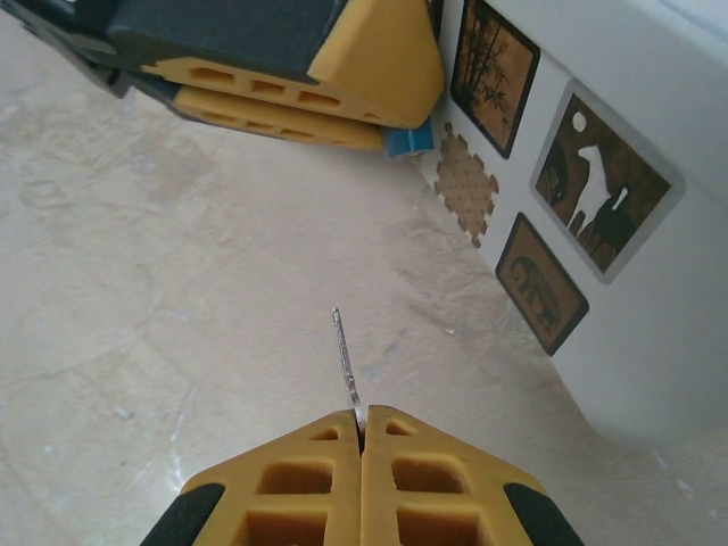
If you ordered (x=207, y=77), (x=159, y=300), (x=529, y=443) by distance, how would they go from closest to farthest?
(x=207, y=77) < (x=529, y=443) < (x=159, y=300)

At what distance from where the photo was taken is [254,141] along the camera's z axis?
0.25m

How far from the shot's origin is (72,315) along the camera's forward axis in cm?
22.6

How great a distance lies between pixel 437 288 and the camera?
0.598ft

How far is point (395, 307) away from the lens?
0.600 feet

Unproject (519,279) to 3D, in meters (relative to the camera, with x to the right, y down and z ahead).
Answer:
(0.042, 0.002, 0.119)

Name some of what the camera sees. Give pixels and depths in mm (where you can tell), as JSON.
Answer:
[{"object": "key", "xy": [344, 362]}, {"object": "white box", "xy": [637, 342], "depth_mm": 84}, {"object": "padlock", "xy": [410, 139], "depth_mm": 117}]

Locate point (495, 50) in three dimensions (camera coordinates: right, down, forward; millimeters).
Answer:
(29, -47, 95)

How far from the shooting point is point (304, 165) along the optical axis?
0.23 m

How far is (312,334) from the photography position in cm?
18.7

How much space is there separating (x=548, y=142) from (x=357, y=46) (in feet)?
0.14

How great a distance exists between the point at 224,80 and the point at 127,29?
0.82 inches

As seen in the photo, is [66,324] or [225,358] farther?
[66,324]

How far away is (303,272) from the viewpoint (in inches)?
7.96

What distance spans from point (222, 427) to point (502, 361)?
112 mm

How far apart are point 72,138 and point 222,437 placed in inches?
9.47

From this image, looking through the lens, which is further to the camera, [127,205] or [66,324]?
[127,205]

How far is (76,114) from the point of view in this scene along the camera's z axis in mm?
310
